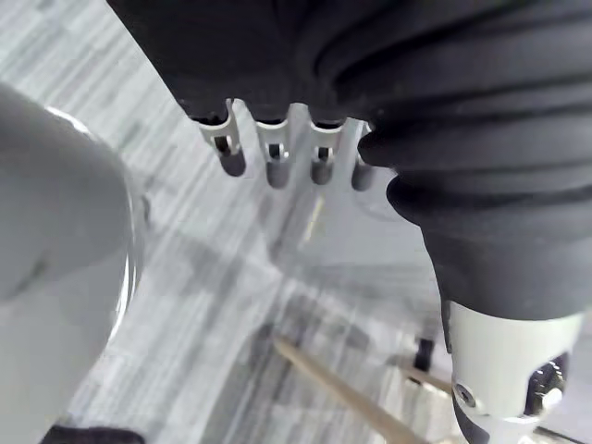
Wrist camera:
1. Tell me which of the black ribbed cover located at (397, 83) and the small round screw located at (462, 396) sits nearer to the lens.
black ribbed cover
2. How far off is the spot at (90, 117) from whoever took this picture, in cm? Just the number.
52.7
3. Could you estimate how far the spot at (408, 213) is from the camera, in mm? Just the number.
67
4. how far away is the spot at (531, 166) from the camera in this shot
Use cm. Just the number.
4.5
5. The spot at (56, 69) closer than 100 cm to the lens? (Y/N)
Y
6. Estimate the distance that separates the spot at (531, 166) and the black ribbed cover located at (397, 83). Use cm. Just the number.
2.5
